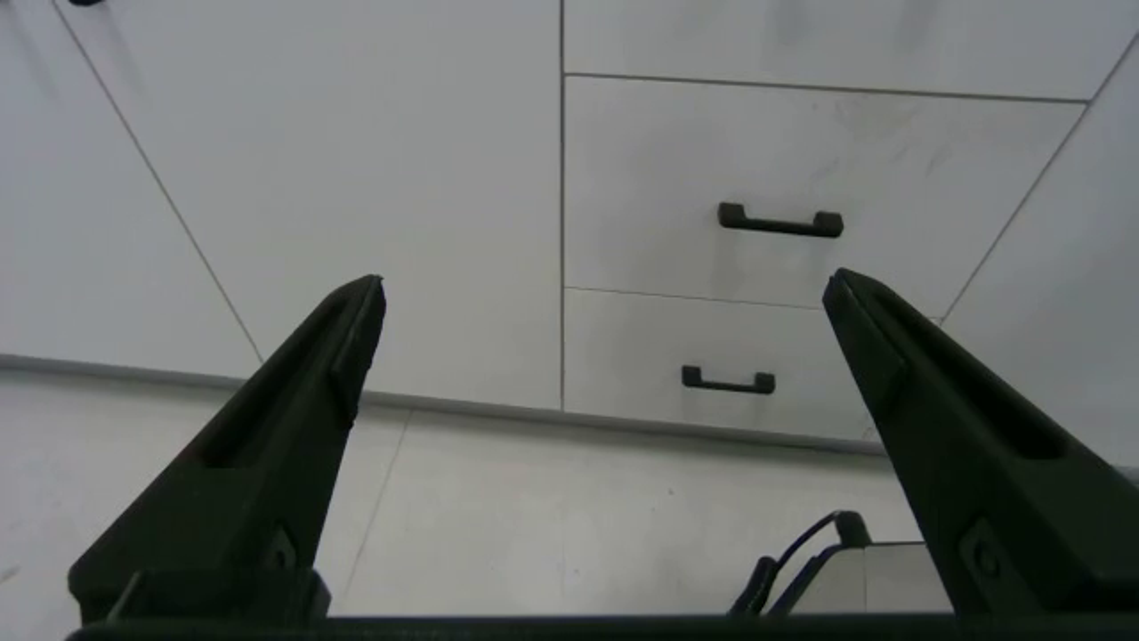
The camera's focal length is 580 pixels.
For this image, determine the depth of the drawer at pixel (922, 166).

44.7 cm

